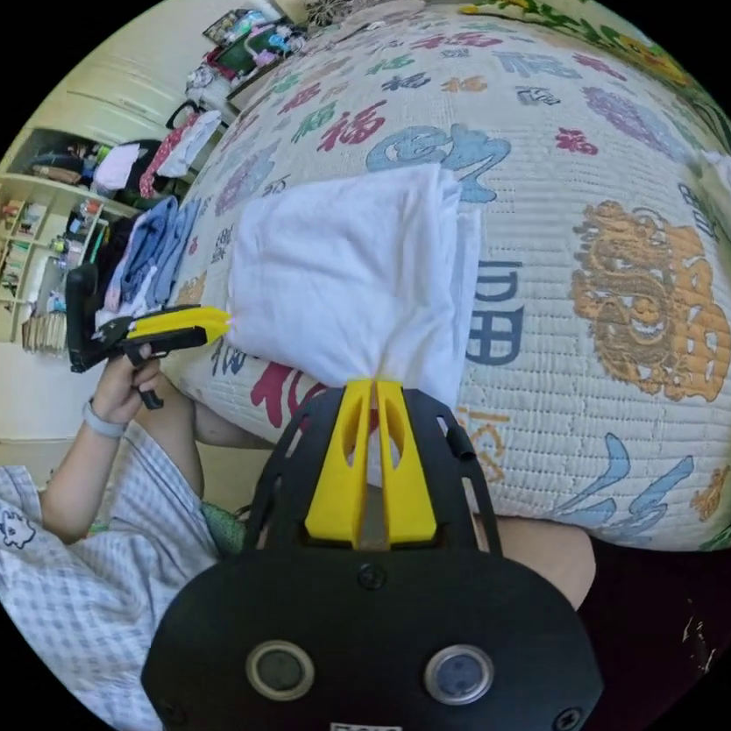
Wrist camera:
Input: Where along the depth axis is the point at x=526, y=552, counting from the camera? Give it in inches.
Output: 4.6in
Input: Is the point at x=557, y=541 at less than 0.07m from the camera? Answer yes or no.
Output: no
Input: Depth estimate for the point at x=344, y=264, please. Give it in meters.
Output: 0.188m
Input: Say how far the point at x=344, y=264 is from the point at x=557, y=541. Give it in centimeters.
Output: 26.2cm
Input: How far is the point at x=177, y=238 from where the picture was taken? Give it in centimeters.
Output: 44.0cm
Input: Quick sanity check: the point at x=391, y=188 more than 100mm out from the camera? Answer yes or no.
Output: yes
